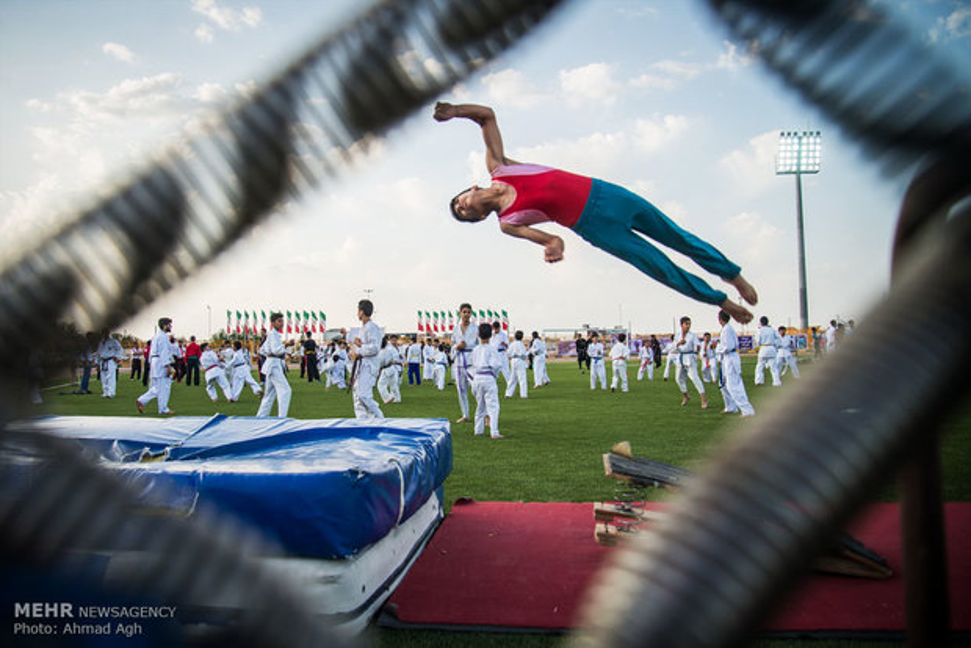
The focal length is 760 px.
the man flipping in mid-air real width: 1.6 feet
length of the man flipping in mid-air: 6.1 feet
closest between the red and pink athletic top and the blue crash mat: the blue crash mat
